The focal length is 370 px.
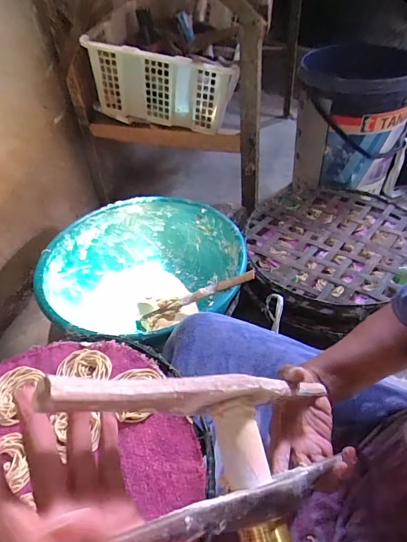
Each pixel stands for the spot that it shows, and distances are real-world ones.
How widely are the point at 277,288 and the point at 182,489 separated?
441 mm

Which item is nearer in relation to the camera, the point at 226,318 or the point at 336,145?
the point at 226,318

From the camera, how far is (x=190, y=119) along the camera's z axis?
0.934 meters

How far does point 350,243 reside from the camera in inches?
32.62

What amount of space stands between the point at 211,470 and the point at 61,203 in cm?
88.1

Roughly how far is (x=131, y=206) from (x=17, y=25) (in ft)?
1.386

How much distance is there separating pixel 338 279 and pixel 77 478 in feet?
2.065

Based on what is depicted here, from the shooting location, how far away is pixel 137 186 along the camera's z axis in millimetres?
1384

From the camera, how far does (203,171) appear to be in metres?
1.381

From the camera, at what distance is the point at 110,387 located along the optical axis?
0.698ft

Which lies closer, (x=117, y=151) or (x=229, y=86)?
(x=229, y=86)

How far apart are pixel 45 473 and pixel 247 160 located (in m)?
0.892

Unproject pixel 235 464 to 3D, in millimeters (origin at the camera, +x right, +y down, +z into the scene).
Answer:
(23, 138, 255)

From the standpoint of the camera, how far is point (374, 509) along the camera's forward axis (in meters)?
0.358

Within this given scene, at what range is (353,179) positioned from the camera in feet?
3.347

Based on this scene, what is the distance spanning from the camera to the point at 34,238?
3.008 ft

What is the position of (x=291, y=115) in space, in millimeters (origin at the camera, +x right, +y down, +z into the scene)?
(385, -671, 1648)

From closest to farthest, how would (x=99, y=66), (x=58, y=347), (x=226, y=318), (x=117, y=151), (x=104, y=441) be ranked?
(x=104, y=441) → (x=58, y=347) → (x=226, y=318) → (x=99, y=66) → (x=117, y=151)

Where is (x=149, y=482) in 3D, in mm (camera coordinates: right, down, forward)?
(-57, 223, 374)

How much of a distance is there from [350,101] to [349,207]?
0.246 metres

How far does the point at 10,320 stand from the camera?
886 mm

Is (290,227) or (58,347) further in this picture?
(290,227)

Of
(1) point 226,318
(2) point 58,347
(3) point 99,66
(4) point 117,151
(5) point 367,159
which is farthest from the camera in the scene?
(4) point 117,151
